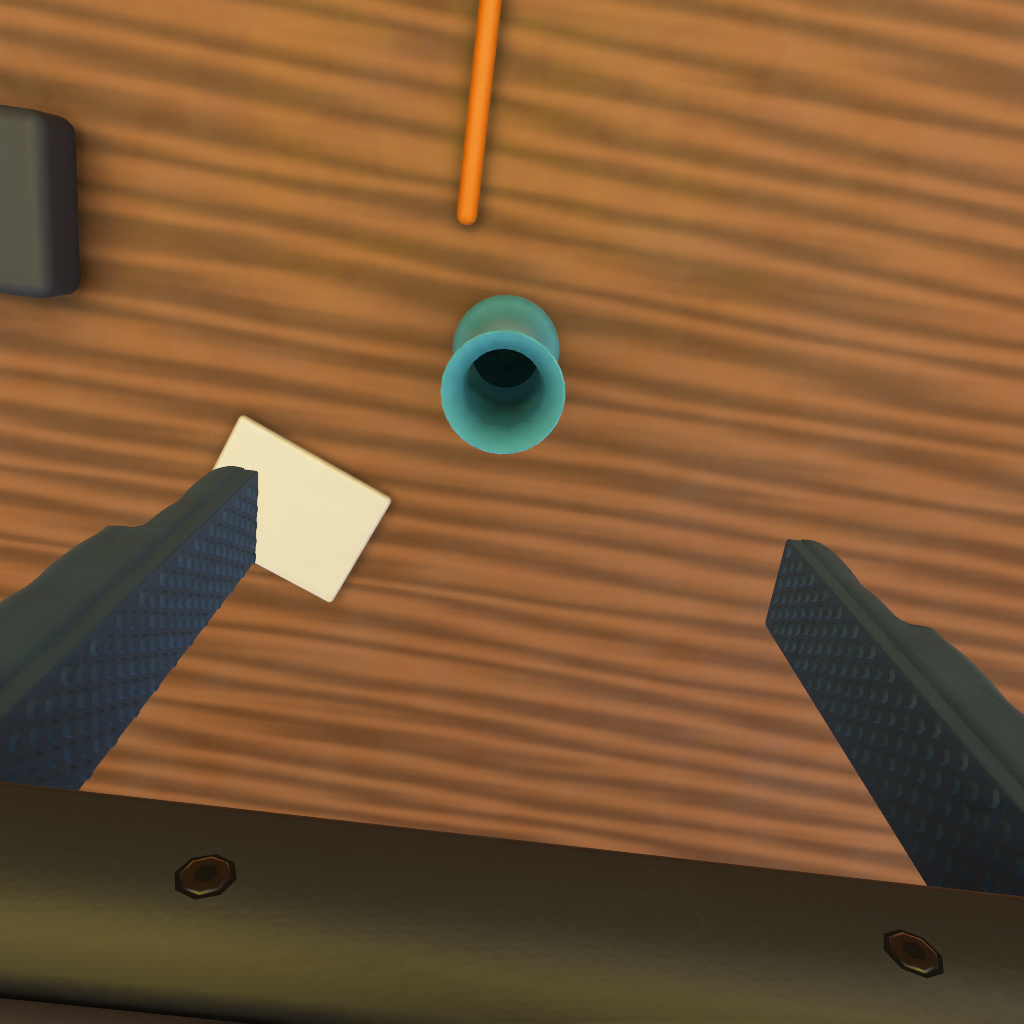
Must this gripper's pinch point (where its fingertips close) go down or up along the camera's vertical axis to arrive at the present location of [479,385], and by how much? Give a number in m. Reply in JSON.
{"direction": "up", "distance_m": 0.075}

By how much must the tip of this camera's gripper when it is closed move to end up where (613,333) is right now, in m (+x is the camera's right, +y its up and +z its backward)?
(0.055, 0.110, -0.264)

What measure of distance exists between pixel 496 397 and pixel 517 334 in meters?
0.091

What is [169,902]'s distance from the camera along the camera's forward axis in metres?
0.065

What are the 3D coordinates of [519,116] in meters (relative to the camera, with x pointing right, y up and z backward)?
(0.004, 0.206, -0.436)

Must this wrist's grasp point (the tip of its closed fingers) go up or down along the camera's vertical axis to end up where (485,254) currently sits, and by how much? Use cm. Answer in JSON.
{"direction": "up", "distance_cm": 15.0}

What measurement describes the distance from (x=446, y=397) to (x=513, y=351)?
0.132 m

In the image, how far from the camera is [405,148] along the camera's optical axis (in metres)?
0.441

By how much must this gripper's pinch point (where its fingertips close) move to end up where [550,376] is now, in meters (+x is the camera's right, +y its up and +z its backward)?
(0.014, 0.066, -0.143)

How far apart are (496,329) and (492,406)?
37 millimetres

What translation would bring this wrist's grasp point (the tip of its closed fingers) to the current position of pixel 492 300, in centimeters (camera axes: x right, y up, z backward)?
(-1.2, 12.5, -25.1)

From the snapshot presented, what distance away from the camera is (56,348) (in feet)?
1.561

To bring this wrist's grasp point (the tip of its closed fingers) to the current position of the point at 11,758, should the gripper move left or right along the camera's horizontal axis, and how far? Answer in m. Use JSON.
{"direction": "left", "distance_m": 0.064}

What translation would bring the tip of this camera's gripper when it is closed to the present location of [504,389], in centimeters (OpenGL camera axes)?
(-0.6, 7.6, -24.8)

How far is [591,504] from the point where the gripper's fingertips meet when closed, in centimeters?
30.1

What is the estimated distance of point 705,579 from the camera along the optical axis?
1.707ft

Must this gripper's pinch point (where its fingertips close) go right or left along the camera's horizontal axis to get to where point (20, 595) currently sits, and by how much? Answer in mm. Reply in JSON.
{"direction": "left", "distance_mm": 77}

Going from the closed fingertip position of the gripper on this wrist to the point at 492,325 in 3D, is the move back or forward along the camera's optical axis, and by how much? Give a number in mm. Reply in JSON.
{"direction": "forward", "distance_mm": 214}

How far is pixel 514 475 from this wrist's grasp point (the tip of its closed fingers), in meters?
0.293

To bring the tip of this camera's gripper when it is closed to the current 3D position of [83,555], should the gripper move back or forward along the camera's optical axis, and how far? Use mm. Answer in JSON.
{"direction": "back", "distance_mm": 65}
